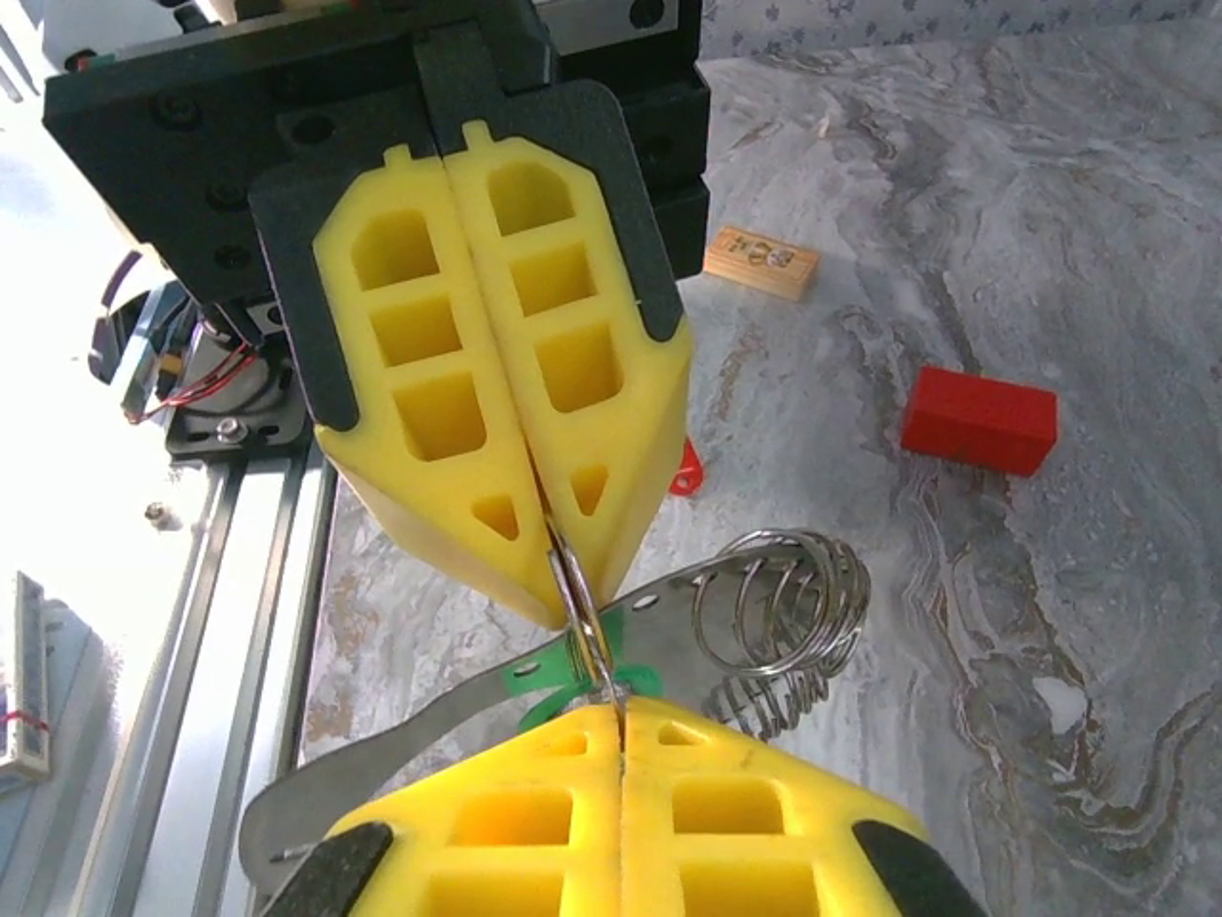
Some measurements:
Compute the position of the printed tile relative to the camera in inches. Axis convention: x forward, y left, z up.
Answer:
(16.7, -3.3, 4.5)
